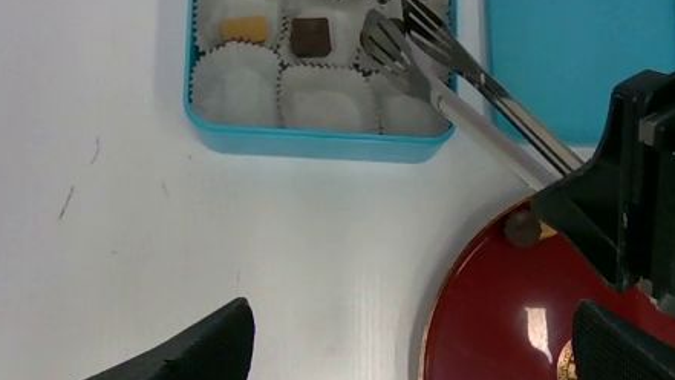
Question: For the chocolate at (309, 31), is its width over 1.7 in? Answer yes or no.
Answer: no

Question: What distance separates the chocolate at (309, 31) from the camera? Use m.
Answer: The depth is 0.444 m.

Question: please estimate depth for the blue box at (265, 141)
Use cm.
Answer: Close to 41.3 cm.

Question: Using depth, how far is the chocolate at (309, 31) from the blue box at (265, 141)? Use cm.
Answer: approx 9.5 cm

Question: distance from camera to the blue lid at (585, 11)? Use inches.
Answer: About 20.4 in.

